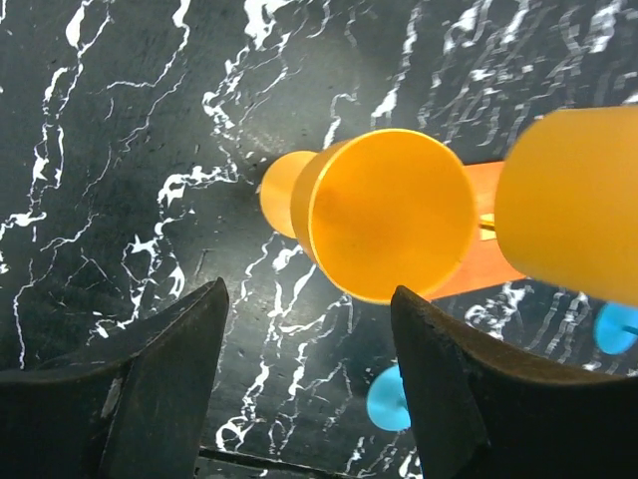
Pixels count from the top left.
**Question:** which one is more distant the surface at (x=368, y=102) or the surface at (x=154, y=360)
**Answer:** surface at (x=368, y=102)

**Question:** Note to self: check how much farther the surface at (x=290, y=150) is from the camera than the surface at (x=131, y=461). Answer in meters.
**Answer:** 0.249

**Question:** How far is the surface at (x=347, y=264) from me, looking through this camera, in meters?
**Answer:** 0.219

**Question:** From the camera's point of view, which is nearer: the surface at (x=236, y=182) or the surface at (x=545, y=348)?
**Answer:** surface at (x=236, y=182)

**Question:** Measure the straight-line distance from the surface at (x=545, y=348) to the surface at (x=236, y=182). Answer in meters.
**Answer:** 0.392

